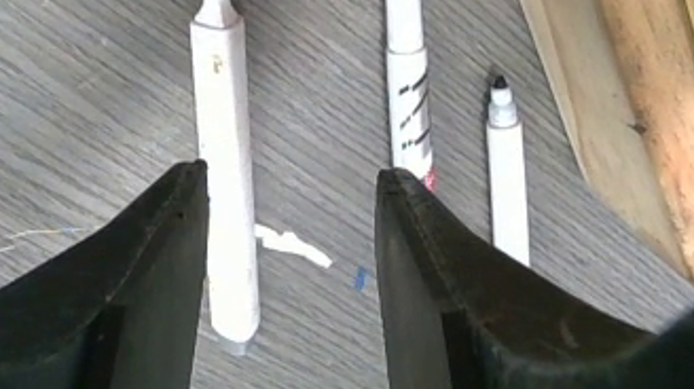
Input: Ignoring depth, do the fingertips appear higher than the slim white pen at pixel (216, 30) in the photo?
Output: No.
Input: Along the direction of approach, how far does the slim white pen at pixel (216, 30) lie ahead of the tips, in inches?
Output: 2.0 in.
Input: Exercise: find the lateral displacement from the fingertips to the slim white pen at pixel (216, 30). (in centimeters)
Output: Left: 1.7 cm.
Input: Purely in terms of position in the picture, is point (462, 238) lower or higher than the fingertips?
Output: Lower.
